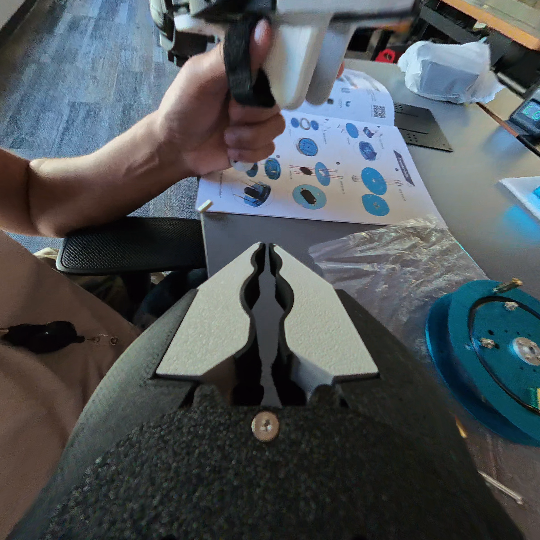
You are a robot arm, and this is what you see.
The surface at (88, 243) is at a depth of 28 cm.
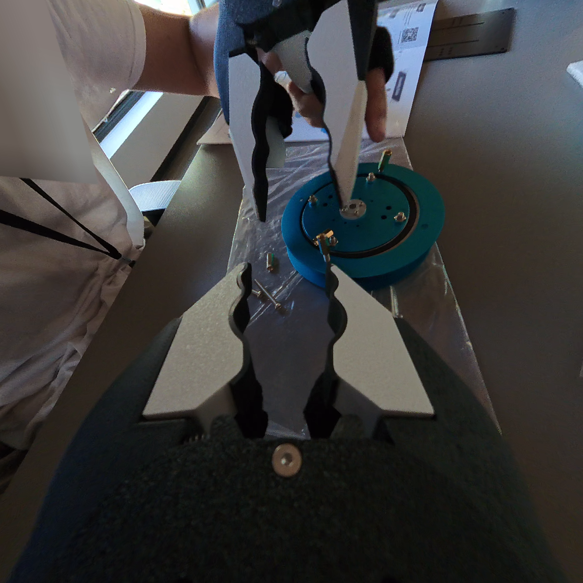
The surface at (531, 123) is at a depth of 23 cm.
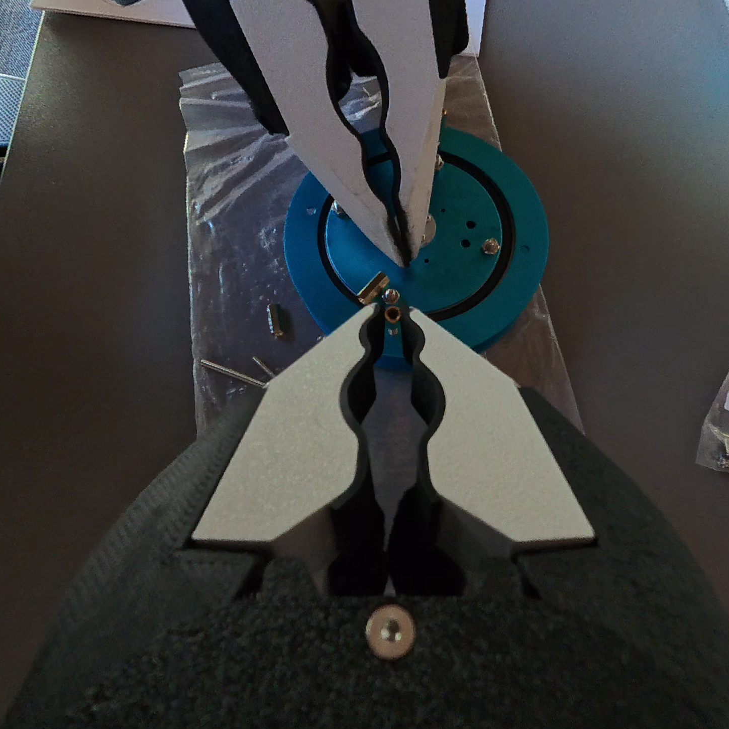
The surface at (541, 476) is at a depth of 7 cm.
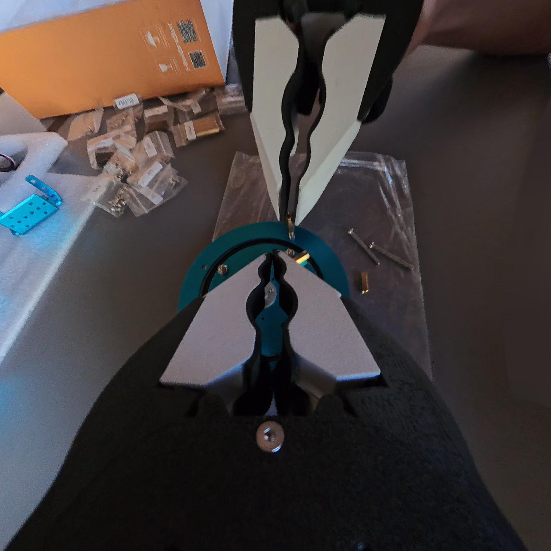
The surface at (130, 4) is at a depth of 23 cm.
